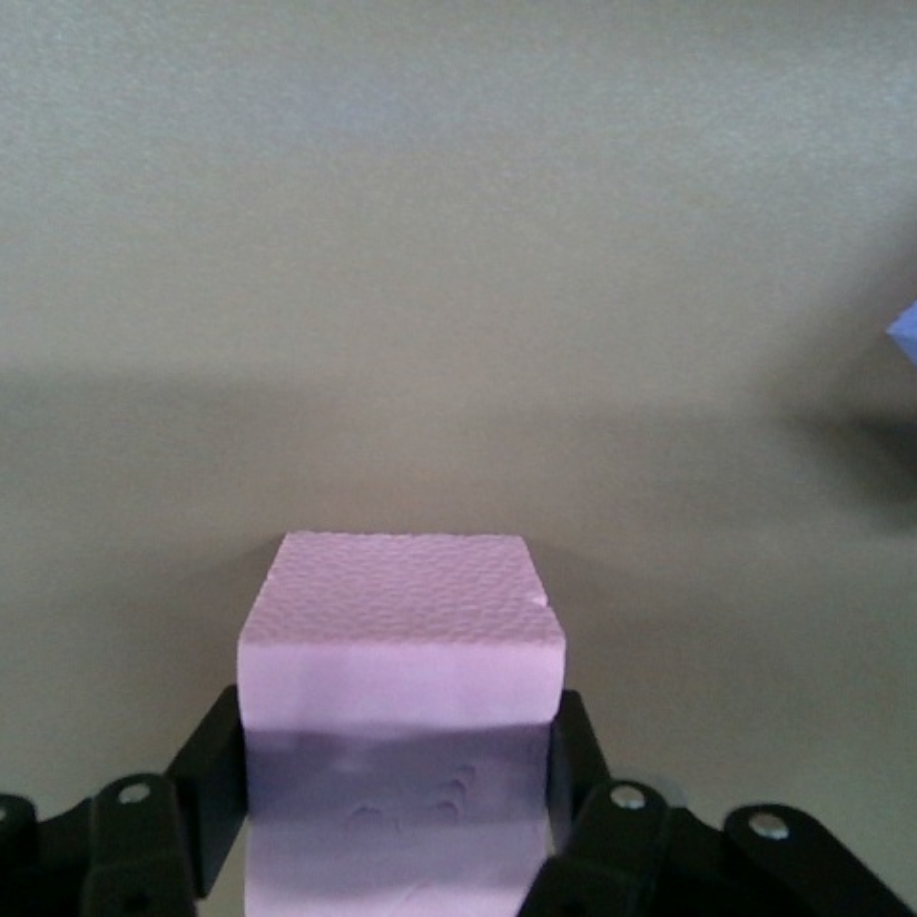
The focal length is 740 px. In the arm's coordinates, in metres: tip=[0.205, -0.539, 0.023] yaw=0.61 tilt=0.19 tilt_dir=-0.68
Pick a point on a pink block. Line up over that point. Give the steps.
Pink block: pixel (400, 673)
Going straight down, the gripper lands at: (402, 746)
Gap right in the picture ~ 0.001 m
Gap up in the picture ~ 0.031 m
Picture right, in the arm's axes = (cos(yaw), sin(yaw)) = (cos(0.61), sin(0.61)) = (0.820, 0.573)
Picture up, in the arm's axes = (-sin(yaw), cos(yaw)) = (-0.573, 0.820)
Move = gap right * picture right + gap up * picture up = 0.001 * (0.820, 0.573) + 0.031 * (-0.573, 0.820) = (-0.017, 0.026) m
Goal = tip + move = (0.205, -0.539) + (-0.017, 0.026) = (0.188, -0.513) m
Length of the move = sqrt((-0.017)**2 + 0.026**2) = 0.031 m
Lined up before moving (within 0.02 m)? 0.031 >= 0.02, so no
